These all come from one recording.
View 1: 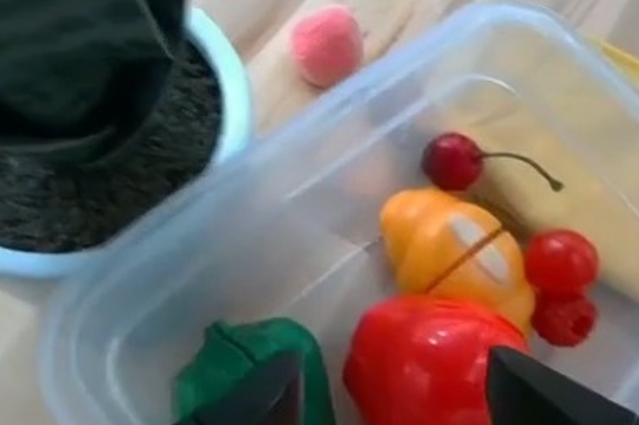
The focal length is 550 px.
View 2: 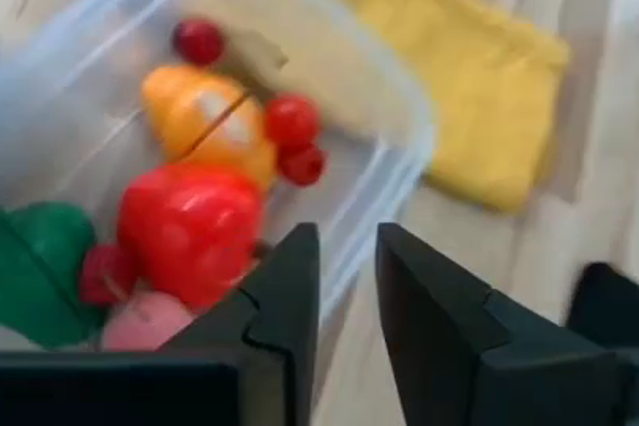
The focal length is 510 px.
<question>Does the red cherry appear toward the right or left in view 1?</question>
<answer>right</answer>
